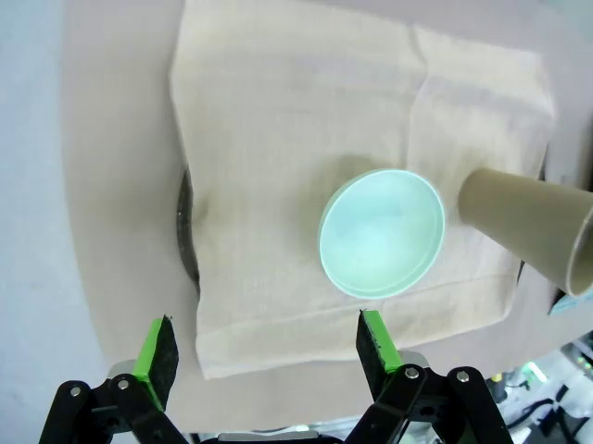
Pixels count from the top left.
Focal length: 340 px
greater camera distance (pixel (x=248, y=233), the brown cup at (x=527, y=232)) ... pixel (x=248, y=233)
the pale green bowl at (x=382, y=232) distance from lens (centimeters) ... 29.1
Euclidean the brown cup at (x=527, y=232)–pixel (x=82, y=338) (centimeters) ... 44.7
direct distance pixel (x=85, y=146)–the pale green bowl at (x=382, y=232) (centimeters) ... 27.2
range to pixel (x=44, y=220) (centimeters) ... 25.7
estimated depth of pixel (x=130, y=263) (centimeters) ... 29.0
